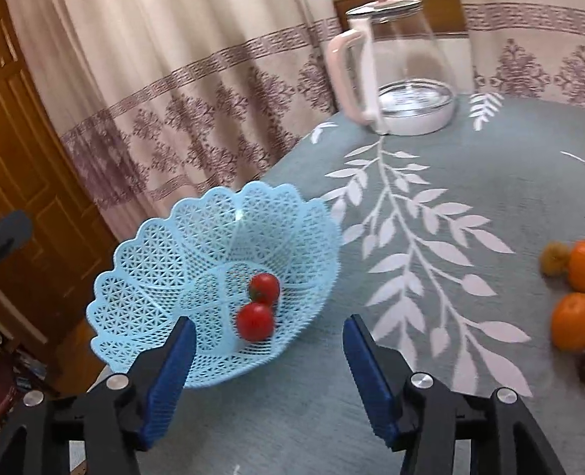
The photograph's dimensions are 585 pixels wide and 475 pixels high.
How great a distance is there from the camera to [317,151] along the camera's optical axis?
41.9cm

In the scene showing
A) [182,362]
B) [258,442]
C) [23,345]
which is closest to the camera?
[182,362]

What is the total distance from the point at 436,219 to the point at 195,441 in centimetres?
27.3

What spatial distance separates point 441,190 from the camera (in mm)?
288

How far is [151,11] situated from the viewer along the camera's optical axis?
1.861 feet

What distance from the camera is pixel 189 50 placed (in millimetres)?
652

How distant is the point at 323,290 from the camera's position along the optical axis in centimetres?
19.9

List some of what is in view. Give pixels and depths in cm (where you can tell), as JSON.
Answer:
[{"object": "glass kettle", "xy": [397, 64]}, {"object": "light-blue basket", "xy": [153, 253], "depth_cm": 29.0}, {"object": "bench", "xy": [447, 193], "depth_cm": 28.3}]

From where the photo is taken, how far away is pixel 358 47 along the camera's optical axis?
0.342 meters

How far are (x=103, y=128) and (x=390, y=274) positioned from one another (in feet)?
4.550

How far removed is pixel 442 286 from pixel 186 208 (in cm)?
25.3

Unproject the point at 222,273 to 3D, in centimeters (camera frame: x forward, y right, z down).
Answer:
(28.9, -6.8, 3.5)

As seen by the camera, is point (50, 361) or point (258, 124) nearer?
point (258, 124)

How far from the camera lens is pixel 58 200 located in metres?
1.315

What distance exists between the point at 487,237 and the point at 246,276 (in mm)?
222

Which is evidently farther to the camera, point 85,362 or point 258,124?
point 85,362

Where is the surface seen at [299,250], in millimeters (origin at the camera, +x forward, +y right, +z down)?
(268, 6, 12)

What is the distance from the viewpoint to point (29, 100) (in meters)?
1.052
